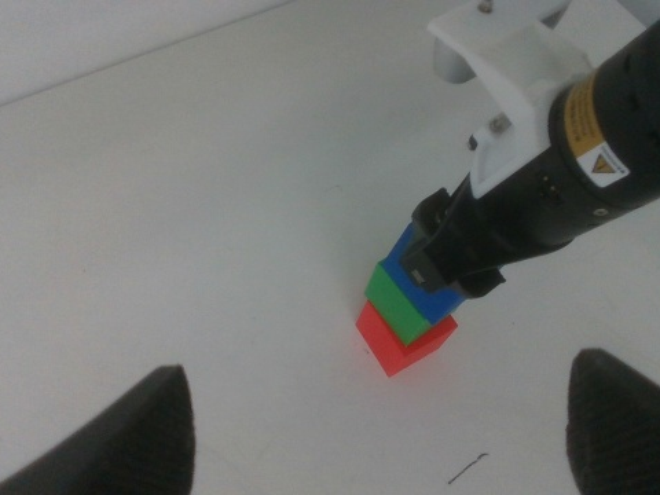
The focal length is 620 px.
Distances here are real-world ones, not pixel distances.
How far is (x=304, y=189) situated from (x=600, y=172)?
373mm

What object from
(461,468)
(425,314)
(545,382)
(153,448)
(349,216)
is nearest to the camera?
(153,448)

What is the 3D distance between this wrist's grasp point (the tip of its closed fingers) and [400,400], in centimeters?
36.5

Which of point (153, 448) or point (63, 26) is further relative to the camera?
point (63, 26)

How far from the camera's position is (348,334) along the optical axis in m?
0.498

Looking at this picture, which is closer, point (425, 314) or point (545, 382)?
point (425, 314)

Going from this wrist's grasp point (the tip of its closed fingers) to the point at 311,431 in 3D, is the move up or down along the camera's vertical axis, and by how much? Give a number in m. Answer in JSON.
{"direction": "down", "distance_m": 0.103}

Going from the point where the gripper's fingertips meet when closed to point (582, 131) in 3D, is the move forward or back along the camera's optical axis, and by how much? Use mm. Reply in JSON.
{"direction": "forward", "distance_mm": 107}

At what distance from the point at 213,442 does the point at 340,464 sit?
0.091 m

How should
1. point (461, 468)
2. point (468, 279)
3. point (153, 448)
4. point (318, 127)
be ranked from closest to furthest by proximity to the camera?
point (153, 448) < point (468, 279) < point (461, 468) < point (318, 127)

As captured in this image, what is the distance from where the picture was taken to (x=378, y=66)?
0.667 meters

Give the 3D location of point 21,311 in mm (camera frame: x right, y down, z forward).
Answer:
(-231, 48, 483)

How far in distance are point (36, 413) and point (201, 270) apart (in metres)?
0.155

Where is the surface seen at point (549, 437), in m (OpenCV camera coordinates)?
(0.166, 0.145, 0.467)

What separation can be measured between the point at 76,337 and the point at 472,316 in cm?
30.9

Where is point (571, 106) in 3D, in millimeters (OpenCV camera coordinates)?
(91, -53, 231)

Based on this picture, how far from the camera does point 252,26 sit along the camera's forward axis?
0.679 metres

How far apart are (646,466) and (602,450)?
0.047ft

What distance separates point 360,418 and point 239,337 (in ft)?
0.368

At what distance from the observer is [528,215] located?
0.867ft

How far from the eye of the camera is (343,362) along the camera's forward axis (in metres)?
0.485

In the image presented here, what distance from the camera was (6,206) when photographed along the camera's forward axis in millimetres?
530

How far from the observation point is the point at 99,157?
568 millimetres

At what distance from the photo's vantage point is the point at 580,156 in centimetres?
22.9

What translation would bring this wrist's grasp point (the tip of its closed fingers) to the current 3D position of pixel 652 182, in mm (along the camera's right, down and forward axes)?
(104, -54, 98)

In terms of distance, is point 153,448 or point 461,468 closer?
point 153,448

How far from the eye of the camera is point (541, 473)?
0.453 meters
